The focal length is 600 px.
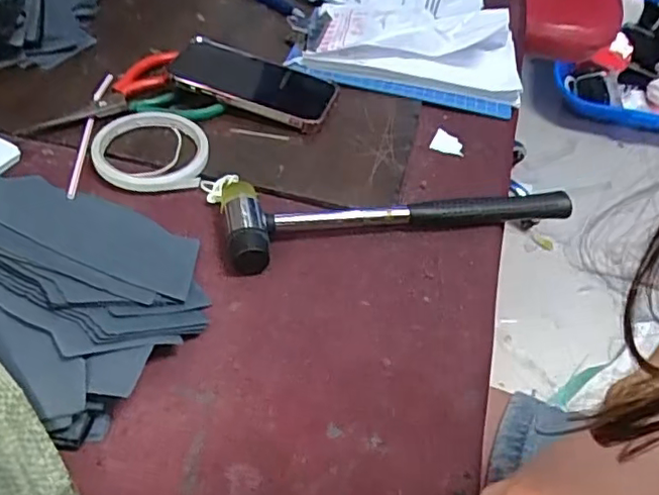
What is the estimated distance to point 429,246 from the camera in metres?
0.451

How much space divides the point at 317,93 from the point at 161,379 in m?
0.371

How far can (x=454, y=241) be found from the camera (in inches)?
18.02

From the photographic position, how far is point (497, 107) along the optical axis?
0.587 metres

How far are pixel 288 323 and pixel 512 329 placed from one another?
0.993 metres

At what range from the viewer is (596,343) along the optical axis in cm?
132.6

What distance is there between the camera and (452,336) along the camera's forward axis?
397mm

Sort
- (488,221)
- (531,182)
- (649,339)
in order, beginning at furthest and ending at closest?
(531,182) → (649,339) → (488,221)

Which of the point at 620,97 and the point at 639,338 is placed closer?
the point at 639,338

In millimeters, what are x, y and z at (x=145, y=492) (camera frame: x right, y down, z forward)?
(-95, 126, 306)

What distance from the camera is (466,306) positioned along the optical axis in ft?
1.372

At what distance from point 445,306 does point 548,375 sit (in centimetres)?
95.6

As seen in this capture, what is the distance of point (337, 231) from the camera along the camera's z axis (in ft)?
1.454

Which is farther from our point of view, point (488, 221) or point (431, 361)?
point (488, 221)

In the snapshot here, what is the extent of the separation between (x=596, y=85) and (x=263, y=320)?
1.762 m

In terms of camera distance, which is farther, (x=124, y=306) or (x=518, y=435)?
(x=518, y=435)

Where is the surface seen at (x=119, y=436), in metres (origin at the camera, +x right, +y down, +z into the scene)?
(-0.115, 0.104, 0.324)

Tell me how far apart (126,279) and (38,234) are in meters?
0.065

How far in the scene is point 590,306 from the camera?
54.18 inches

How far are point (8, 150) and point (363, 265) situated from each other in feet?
0.970

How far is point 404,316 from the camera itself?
0.403 meters

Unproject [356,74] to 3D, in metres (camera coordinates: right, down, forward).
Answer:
(0.027, -0.170, 0.596)

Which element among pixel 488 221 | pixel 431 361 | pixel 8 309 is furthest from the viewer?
pixel 488 221
